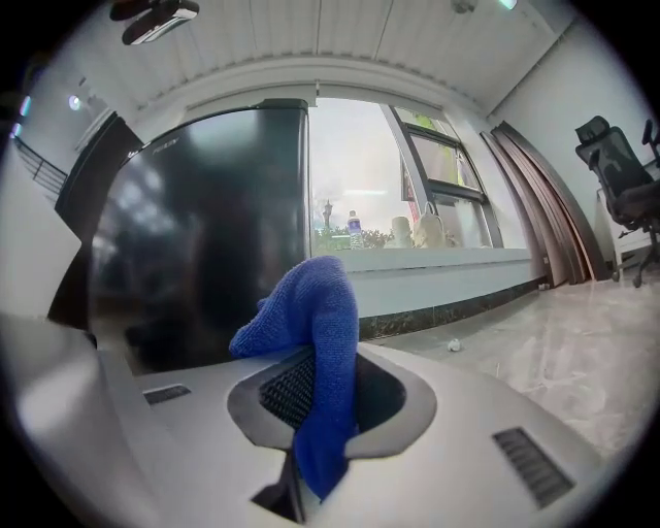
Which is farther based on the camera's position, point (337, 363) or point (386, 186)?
point (386, 186)

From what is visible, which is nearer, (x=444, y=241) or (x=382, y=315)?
(x=382, y=315)

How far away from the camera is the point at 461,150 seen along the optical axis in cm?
138.4

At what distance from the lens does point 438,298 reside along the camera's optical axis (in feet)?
2.206

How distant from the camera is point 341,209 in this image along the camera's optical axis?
1.109m

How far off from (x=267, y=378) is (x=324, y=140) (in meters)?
1.598

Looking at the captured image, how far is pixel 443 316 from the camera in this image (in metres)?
0.669

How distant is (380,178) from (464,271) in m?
0.956

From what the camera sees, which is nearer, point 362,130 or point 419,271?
point 419,271

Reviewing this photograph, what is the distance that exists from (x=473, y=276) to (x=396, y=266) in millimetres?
532

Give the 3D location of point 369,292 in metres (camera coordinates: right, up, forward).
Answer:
(0.148, -0.118, 0.642)

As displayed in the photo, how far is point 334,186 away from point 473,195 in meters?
1.491

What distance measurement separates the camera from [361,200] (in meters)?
1.140

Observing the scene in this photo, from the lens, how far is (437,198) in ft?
4.468

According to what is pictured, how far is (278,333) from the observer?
9.2 centimetres

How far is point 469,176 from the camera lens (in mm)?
1391

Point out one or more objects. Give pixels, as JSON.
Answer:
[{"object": "office chair", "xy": [619, 164]}]

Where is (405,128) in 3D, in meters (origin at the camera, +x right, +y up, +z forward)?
(0.753, 1.441, 1.252)
